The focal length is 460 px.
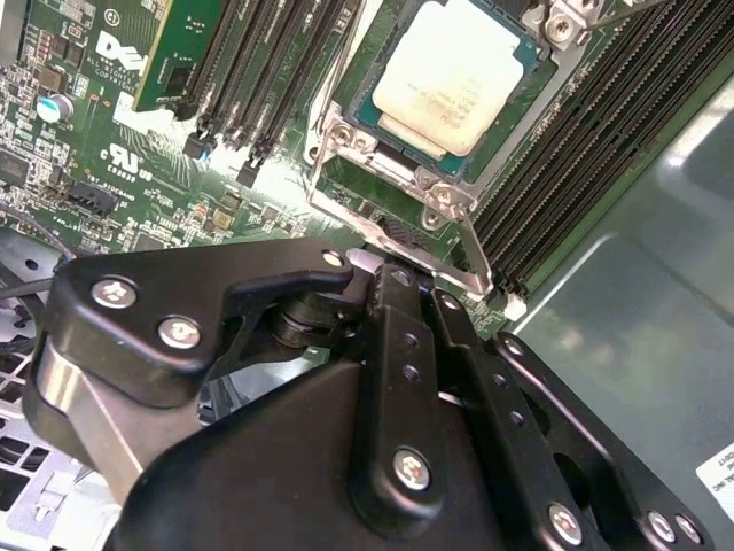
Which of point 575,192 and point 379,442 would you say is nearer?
point 379,442

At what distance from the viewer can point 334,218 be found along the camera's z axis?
0.19 m

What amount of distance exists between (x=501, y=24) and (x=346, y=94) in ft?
0.19

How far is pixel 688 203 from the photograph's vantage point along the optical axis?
0.532 feet

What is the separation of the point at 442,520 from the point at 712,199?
154mm

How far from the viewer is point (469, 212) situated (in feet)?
0.63

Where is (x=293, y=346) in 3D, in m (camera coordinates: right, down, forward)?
(-0.017, 0.017, 0.108)

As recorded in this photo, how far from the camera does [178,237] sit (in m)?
0.20

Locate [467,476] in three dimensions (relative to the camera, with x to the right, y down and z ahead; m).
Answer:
(0.017, 0.033, 0.074)

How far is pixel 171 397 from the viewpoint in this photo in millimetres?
67

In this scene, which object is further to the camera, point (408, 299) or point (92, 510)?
point (92, 510)

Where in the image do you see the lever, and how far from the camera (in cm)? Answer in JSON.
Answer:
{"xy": [474, 247], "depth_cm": 18.9}

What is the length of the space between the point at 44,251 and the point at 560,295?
238 millimetres

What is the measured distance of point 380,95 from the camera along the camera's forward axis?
0.16 m

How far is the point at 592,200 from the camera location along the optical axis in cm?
18.8

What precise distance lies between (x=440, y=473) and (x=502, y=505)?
0.046 ft

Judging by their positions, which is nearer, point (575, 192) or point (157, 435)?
point (157, 435)

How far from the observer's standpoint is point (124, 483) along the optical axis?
0.202 feet
